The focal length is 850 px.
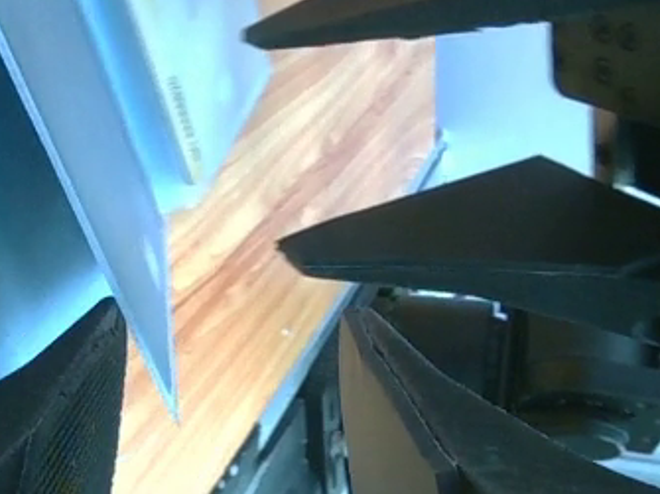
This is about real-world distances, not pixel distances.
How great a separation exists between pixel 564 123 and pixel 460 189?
20.83 inches

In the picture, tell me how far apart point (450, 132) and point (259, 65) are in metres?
0.51

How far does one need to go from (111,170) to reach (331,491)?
0.27 metres

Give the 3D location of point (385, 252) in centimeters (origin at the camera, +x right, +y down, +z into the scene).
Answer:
(1.1, 0.1, 18.9)

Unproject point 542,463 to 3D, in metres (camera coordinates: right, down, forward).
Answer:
(0.021, 0.021, 0.087)

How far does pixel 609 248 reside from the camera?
180 mm

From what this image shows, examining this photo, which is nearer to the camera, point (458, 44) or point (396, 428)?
point (396, 428)

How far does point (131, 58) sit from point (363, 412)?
0.09 meters

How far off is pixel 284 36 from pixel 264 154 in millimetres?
129

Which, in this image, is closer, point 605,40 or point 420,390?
point 420,390

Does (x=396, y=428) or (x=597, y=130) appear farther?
(x=597, y=130)

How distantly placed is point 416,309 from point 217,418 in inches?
7.32

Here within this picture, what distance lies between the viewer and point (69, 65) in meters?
0.14

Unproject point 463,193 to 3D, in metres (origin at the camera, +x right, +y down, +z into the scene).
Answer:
(0.031, -0.013, 0.207)

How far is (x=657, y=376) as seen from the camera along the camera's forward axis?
0.38m

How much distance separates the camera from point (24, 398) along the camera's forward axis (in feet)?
0.32

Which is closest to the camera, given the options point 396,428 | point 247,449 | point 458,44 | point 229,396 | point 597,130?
point 396,428

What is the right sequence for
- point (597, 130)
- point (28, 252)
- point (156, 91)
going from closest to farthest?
point (28, 252), point (156, 91), point (597, 130)

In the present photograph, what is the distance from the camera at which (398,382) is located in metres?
0.11

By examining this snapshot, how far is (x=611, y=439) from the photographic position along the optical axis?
38.0 centimetres

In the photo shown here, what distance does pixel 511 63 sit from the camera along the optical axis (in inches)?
27.51

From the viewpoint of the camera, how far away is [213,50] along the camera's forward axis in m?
0.21

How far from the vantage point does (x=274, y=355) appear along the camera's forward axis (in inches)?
12.56
